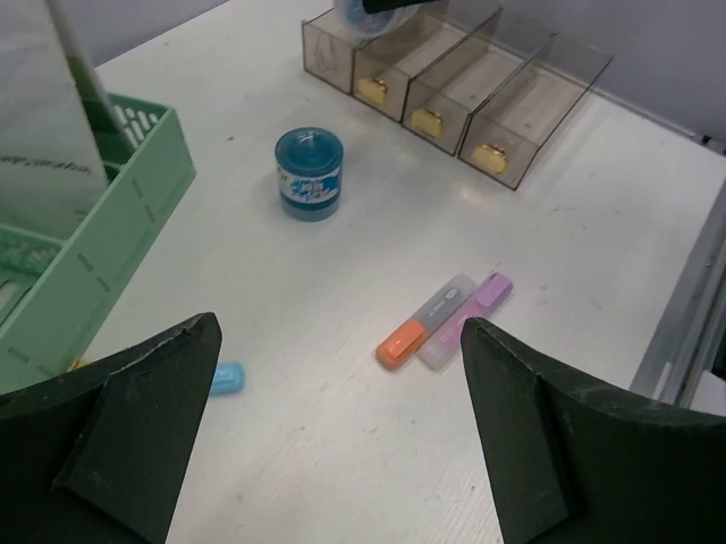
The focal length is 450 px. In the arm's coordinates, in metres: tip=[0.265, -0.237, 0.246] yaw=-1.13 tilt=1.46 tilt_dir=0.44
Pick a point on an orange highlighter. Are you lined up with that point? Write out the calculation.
Orange highlighter: at (410, 337)
Spot straight below the gripper: (326, 461)
Gap right in the image ≈ 0.068 m
Gap up in the image ≈ 0.099 m
Image right, in the arm's axes = (cos(yaw), sin(yaw)) = (cos(-1.13), sin(-1.13)) = (0.427, -0.904)
Image up, in the arm's axes = (-sin(yaw), cos(yaw)) = (0.904, 0.427)
Move = gap right * image right + gap up * image up = 0.068 * (0.427, -0.904) + 0.099 * (0.904, 0.427) = (0.119, -0.019) m
Target = tip + move = (0.265, -0.237) + (0.119, -0.019) = (0.384, -0.256) m
Distance to move = sqrt(0.119^2 + (-0.019)^2) = 0.121 m
Lined up (within 0.02 m)? 0.121 >= 0.02, so no
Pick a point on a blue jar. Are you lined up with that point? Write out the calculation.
Blue jar: at (309, 153)
Spot straight below the gripper: (326, 461)
Gap right in the image ≈ -0.029 m
Gap up in the image ≈ 0.255 m
Image right, in the arm's axes = (cos(yaw), sin(yaw)) = (cos(-1.13), sin(-1.13)) = (0.427, -0.904)
Image up, in the arm's axes = (-sin(yaw), cos(yaw)) = (0.904, 0.427)
Move = gap right * image right + gap up * image up = -0.029 * (0.427, -0.904) + 0.255 * (0.904, 0.427) = (0.218, 0.135) m
Target = tip + move = (0.265, -0.237) + (0.218, 0.135) = (0.483, -0.102) m
Distance to move = sqrt(0.218^2 + 0.135^2) = 0.256 m
Lined up (within 0.02 m)? 0.256 >= 0.02, so no
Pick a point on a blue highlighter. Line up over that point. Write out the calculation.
Blue highlighter: at (228, 380)
Spot straight below the gripper: (326, 461)
Gap right in the image ≈ -0.081 m
Gap up in the image ≈ 0.056 m
Image right, in the arm's axes = (cos(yaw), sin(yaw)) = (cos(-1.13), sin(-1.13)) = (0.427, -0.904)
Image up, in the arm's axes = (-sin(yaw), cos(yaw)) = (0.904, 0.427)
Move = gap right * image right + gap up * image up = -0.081 * (0.427, -0.904) + 0.056 * (0.904, 0.427) = (0.016, 0.097) m
Target = tip + move = (0.265, -0.237) + (0.016, 0.097) = (0.281, -0.140) m
Distance to move = sqrt(0.016^2 + 0.097^2) = 0.098 m
Lined up to begin with (within 0.02 m)? 0.098 >= 0.02, so no
